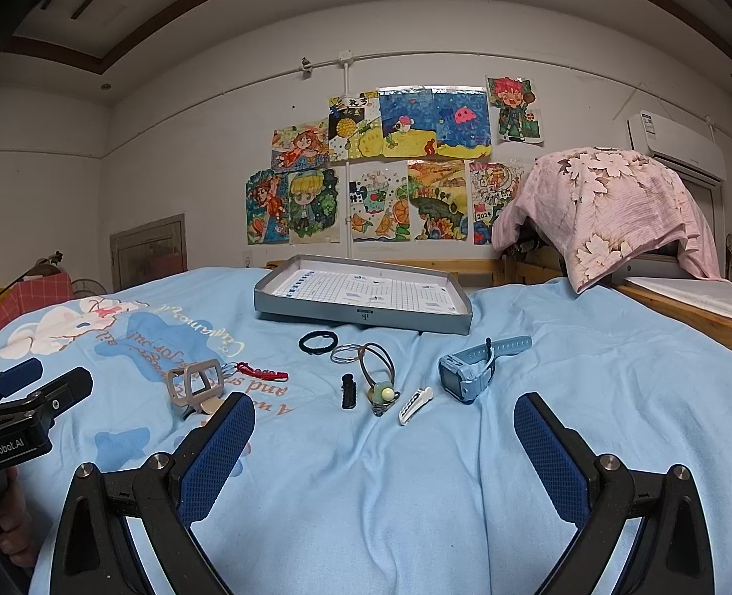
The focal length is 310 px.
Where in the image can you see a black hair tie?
[318, 341]

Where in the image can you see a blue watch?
[472,368]

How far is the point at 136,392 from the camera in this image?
9.31 inches

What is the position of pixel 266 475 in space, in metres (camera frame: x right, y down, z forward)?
(-0.065, 0.112, 0.165)

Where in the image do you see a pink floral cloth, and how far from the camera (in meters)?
(615, 205), 0.449 meters

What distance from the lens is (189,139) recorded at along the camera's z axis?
1490mm

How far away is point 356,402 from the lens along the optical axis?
0.894ft

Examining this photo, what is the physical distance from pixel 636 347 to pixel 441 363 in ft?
0.71

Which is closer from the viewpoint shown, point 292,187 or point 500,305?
point 500,305

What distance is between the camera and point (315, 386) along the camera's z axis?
306 mm

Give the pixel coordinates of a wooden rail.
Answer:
(705,315)

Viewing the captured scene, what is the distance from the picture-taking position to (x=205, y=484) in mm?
65

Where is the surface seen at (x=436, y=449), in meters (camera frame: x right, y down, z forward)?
(0.050, 0.109, 0.199)

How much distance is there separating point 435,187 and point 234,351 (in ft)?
3.79

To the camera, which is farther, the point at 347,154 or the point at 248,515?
the point at 347,154

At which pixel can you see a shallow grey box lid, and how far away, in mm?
(362, 316), 460 mm

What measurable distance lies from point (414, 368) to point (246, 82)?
1829mm

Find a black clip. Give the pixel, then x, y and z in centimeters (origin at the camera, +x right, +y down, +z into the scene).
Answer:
[348,391], at (-1.8, 9.1, 28.8)

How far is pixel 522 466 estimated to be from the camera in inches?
6.31

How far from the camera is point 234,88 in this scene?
138.0cm

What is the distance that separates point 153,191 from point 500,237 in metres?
2.07

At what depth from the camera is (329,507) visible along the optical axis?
14.2 cm
